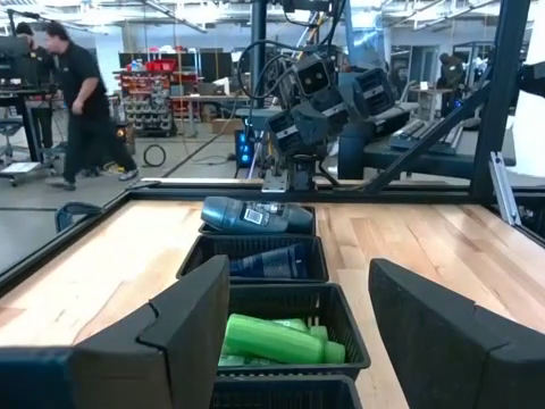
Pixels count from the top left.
<question>Distance, the spot at pixel x=494, y=105 to the spot at pixel x=425, y=60, in inches?</question>
<answer>126.5 inches</answer>
<question>Estimate how far the spot at pixel x=430, y=61 lies from the spot at pixel x=449, y=226 in the physical scene. Give it in inches.</question>
<answer>133.9 inches</answer>
<question>Next, the distance between the spot at pixel x=541, y=249 and the spot at pixel x=420, y=27. Give it in inches.</question>
<answer>136.9 inches</answer>
<question>How far away does the spot at pixel x=541, y=249 sit from the point where this was shot, in inches?</question>
<answer>20.3 inches</answer>
<question>How far does the spot at pixel x=420, y=27 lie from the point of view of this shot, in inches?</question>
<answer>133.6 inches</answer>
<question>Please report the distance between the lens and the spot at pixel x=460, y=255. Give it in inches.</question>
<answer>19.5 inches</answer>
